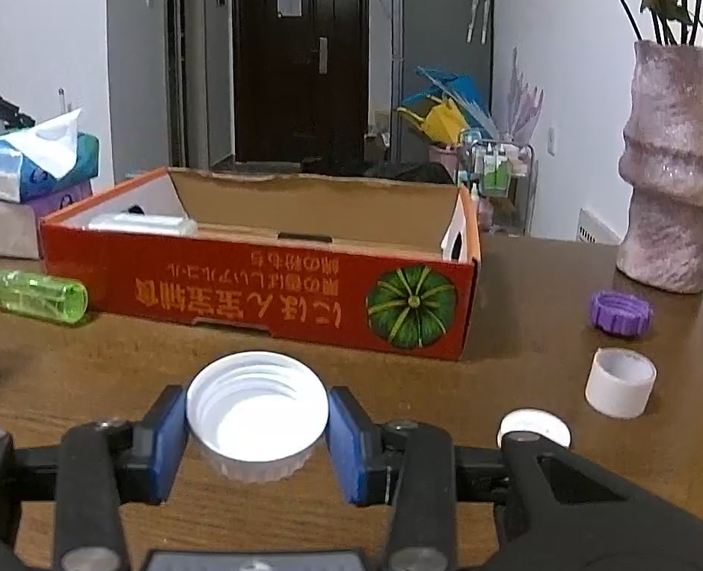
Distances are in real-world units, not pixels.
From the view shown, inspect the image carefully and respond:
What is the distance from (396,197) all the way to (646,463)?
1.195ft

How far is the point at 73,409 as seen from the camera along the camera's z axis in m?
0.287

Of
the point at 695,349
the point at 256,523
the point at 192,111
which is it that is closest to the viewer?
the point at 256,523

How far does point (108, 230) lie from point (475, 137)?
2.088 metres

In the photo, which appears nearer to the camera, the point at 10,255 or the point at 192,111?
the point at 10,255

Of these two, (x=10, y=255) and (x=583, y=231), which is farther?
(x=583, y=231)

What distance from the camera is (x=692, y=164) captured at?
44.5cm

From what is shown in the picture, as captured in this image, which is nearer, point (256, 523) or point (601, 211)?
point (256, 523)

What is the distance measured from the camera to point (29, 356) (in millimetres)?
332

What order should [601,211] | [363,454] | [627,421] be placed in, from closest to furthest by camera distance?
[363,454] → [627,421] → [601,211]

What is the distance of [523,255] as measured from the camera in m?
0.577

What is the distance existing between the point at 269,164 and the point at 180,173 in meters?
4.260

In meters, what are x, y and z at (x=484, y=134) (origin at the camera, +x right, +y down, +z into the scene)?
(0.579, -0.626, 2.258)

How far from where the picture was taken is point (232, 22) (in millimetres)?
4354

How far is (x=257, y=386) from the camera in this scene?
5.77 inches

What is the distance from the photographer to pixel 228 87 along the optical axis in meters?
4.494

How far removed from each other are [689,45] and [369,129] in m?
4.400

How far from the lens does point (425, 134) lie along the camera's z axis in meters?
2.663

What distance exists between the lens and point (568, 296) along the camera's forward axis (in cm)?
48.1

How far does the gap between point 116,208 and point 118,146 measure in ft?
8.290

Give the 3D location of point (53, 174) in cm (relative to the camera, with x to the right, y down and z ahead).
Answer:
(-29.1, -11.0, 48.6)

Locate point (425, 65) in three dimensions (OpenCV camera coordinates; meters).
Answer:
(0.428, -1.176, 2.836)

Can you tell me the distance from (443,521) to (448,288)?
0.284 m
